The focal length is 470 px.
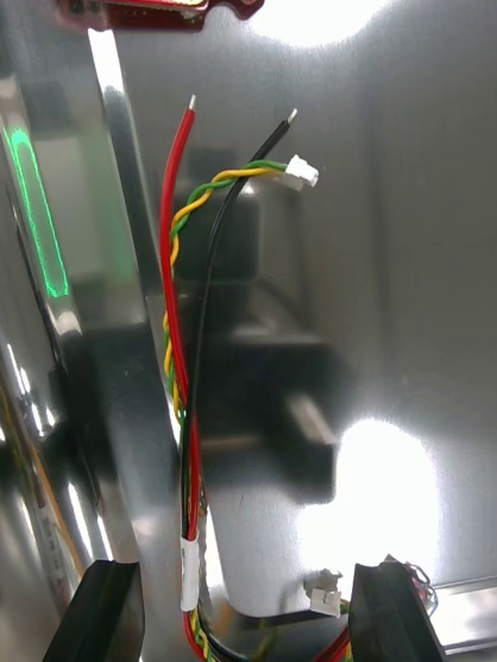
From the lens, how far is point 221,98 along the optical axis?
0.10 meters

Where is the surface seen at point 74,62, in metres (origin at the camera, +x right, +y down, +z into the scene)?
(-0.034, -0.053, 0.094)

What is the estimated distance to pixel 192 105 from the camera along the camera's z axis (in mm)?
97

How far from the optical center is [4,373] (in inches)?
4.11

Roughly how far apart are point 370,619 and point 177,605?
63 mm

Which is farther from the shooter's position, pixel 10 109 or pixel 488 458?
pixel 488 458

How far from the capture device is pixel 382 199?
10.4cm

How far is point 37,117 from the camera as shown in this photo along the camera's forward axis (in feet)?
0.31

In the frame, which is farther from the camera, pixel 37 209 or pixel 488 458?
pixel 488 458

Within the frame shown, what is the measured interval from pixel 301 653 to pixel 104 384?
0.10 m

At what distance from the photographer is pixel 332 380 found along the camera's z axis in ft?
0.37

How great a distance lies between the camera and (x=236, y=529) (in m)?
0.12

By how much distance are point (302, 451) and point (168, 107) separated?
84mm

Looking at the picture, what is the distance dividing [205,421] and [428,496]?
0.207 ft

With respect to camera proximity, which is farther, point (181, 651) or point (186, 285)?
point (181, 651)

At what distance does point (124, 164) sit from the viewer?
0.325 ft

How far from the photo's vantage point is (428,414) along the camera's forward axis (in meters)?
0.12

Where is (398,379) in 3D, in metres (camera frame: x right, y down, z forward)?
(0.037, 0.012, 0.115)

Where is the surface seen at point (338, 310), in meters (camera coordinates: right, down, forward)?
(0.021, -0.005, 0.110)

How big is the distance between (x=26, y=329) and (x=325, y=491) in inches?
3.26

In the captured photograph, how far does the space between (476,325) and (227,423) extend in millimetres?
65
